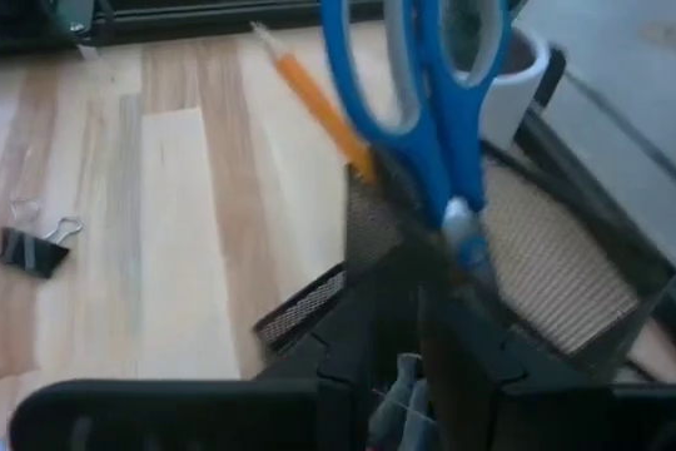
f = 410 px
Of the left or right border of the picture, which does the binder clip sit away from?
(A) right
(B) left
(A) right
Suppose the binder clip moved straight down the image without any sideways drift. Would it end up in the right half of the frame?
(A) yes
(B) no
(B) no
To get the blue-handled scissors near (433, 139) sharp after focusing on the binder clip, would the focus have to move closer in?
(A) no
(B) yes
(B) yes
If y counts upward from the bottom of the image, does min(y of the blue-handled scissors, y of the binder clip) equal the y of the blue-handled scissors?
(A) no
(B) yes
(A) no
